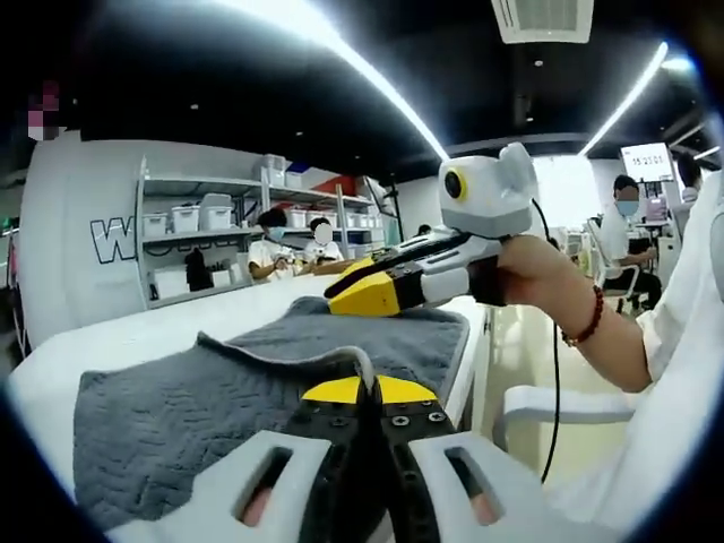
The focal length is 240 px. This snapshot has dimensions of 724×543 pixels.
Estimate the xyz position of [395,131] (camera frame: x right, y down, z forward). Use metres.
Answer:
(0.481, -2.343, 3.490)

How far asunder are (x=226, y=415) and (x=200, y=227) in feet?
8.020

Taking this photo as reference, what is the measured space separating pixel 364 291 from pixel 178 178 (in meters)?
2.440

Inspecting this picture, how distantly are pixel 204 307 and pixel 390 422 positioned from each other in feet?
2.750

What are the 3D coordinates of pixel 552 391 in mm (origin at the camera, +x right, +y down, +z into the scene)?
(274, 176, 239)

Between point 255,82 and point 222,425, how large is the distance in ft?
9.254

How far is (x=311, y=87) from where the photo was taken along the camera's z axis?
6.840ft

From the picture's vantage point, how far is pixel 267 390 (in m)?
0.180

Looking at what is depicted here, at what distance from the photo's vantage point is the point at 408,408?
77 mm

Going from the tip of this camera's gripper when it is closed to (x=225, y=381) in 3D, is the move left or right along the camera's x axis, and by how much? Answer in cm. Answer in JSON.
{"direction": "left", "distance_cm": 13.7}

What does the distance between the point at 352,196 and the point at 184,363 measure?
14.609 feet

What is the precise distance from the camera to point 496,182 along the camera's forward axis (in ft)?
0.486

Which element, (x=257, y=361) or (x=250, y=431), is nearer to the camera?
(x=250, y=431)

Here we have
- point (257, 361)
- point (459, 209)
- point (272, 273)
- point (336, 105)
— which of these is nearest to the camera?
point (459, 209)

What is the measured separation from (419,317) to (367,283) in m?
0.203

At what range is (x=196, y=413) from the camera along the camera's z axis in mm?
129

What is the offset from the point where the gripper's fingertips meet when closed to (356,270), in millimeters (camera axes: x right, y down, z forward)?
(-5, -52, 73)

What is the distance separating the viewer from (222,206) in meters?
2.032

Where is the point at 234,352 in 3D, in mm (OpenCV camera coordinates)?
(-159, 96, 247)

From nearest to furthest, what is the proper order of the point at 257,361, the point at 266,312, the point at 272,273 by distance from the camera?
1. the point at 257,361
2. the point at 266,312
3. the point at 272,273

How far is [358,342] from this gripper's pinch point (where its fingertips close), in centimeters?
16.7

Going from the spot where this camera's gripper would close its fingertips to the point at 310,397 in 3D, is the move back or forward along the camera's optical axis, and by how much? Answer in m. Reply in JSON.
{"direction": "back", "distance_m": 0.041}

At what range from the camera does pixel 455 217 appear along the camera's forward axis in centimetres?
19.3

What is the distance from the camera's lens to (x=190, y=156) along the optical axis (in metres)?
2.108

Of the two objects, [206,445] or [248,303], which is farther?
[248,303]

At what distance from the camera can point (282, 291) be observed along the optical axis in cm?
85.5
